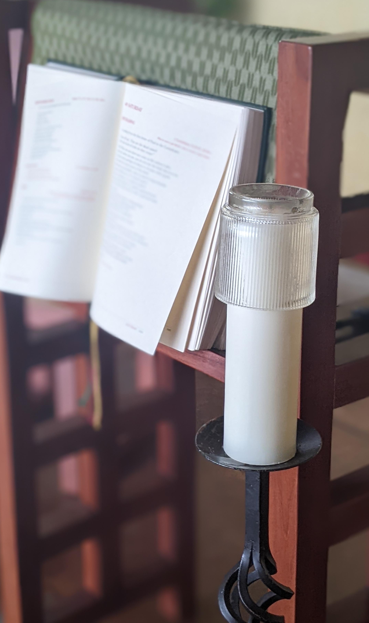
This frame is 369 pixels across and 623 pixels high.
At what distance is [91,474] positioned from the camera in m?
1.45

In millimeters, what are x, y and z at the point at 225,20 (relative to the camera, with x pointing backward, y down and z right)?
(-824, -322, 45)

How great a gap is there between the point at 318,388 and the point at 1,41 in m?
0.68

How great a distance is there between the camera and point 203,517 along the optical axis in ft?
5.24

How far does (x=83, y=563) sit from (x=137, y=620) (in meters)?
0.16

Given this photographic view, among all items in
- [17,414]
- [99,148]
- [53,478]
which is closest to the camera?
[99,148]

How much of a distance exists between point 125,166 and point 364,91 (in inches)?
11.8

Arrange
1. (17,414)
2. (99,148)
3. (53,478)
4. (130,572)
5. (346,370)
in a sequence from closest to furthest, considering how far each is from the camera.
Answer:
1. (346,370)
2. (99,148)
3. (17,414)
4. (130,572)
5. (53,478)

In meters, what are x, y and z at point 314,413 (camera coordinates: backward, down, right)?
(-0.69, 0.09, 0.12)

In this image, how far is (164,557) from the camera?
1.61 metres

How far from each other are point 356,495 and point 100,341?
683 mm

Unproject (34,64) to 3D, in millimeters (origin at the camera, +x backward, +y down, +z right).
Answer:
(-986, -326, -199)

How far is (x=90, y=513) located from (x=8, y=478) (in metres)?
0.24

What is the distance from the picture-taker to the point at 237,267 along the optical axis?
56cm

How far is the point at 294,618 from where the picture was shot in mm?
735

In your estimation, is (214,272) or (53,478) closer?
(214,272)

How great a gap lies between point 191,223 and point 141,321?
0.12 meters

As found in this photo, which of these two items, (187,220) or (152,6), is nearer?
(187,220)

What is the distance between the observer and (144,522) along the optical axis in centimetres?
185

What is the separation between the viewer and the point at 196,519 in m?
1.60

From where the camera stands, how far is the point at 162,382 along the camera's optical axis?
1490 mm

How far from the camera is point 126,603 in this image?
1.55m

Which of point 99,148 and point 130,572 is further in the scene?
point 130,572
